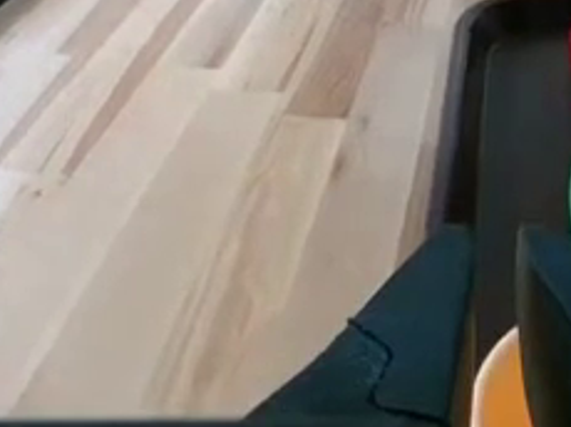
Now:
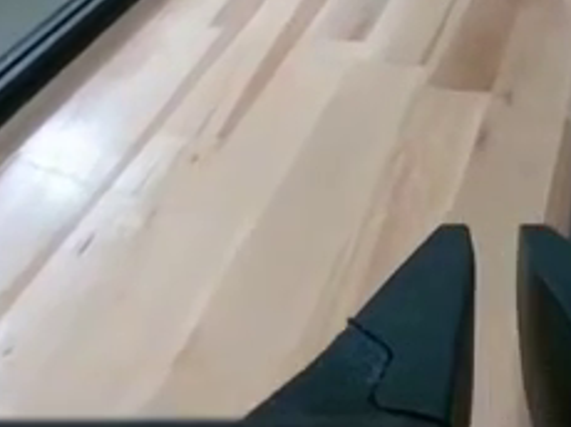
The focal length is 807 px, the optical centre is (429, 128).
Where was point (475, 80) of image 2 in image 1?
[332, 107]
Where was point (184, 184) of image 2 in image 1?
[26, 221]
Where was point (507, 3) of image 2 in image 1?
[366, 29]
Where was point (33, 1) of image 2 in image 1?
out of view
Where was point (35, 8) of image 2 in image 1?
out of view
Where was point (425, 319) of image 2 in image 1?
on the gripper
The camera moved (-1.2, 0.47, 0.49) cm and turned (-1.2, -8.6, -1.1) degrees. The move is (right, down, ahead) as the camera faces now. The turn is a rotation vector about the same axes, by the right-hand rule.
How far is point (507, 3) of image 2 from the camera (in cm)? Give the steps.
Same point in image 1: (366, 29)
Lens distortion: small
Corrected for the turn = (366, 29) rotated by (1.2, 8.6, 1.1) degrees = (489, 12)
Disparity in x = 489 - 507 = -18 px
Pixels from centre = 489 - 429 = 60 px
Depth = (focal length * move right - pixels from centre * move ahead) / disparity = (807 * (-1.2) - 60 * 0.49) / (-18) = (-968.4 - 29.4) / (-18) = -997.8 / (-18) = 55.4 cm
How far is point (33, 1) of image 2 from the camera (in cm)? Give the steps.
Same point in image 1: out of view, so can't triangulate
Depth: about 252.4 cm
